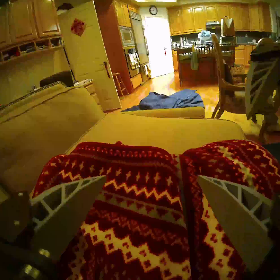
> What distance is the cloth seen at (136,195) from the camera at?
17.5 cm
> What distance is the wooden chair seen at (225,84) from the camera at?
113.1 cm
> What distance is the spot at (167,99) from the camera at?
263.3 cm
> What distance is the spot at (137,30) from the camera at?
365.9 cm
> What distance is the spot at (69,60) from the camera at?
238.3 cm
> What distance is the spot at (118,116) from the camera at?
71.8 cm
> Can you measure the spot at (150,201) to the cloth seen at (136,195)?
2.2 cm
